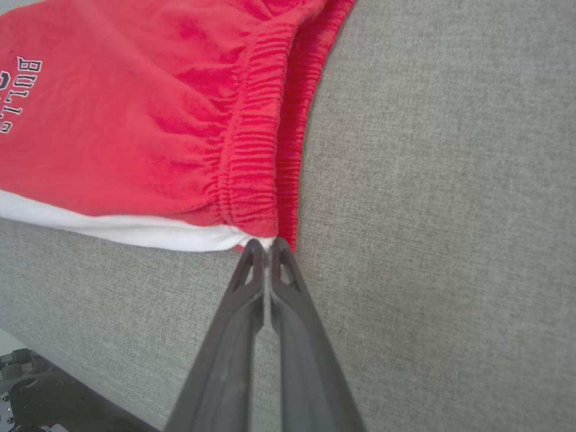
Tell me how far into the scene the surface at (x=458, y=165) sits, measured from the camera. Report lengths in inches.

about 4.2 inches

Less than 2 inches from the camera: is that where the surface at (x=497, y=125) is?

no

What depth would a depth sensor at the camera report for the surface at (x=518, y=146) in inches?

about 4.1 inches

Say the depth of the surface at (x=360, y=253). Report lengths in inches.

about 4.2 inches

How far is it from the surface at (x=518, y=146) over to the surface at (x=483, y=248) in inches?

about 1.5 inches

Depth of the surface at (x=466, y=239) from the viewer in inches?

about 3.9 inches

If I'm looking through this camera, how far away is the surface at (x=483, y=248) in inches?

about 3.8 inches

